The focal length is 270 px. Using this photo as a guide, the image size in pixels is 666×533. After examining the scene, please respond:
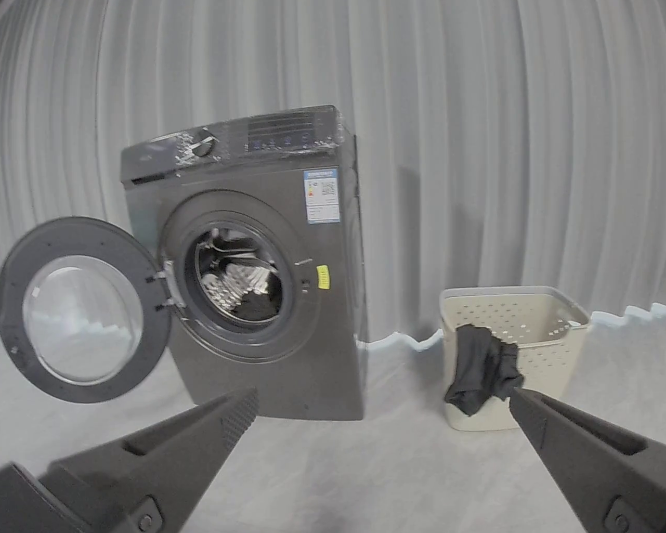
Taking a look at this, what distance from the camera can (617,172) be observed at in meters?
0.68

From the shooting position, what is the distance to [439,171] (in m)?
0.89

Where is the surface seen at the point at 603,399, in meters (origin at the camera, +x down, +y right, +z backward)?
(0.469, 0.878, -0.566)

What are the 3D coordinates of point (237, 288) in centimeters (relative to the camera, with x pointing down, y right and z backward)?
(8.6, -36.9, -102.8)

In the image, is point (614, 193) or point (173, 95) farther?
point (173, 95)

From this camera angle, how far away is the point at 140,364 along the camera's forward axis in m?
0.65

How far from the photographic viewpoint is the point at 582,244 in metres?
0.82

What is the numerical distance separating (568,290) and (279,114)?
4.146ft

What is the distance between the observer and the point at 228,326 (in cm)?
75.8

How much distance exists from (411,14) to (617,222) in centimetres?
119.1

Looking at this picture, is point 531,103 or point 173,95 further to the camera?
point 173,95

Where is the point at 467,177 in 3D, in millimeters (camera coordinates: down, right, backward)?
(-327, 483, -872)

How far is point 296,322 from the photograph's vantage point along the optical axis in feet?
2.22

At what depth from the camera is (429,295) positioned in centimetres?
103.9

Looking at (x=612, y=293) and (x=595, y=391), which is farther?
(x=612, y=293)

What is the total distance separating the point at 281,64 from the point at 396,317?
117.9 cm

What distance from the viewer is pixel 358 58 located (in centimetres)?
78.0

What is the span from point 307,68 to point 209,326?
3.059 feet

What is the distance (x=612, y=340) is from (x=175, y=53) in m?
2.31

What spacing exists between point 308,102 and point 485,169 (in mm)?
694

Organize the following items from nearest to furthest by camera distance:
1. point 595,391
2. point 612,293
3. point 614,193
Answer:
point 595,391
point 614,193
point 612,293

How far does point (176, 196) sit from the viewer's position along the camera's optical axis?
617 mm

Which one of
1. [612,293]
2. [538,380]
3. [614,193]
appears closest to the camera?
[538,380]
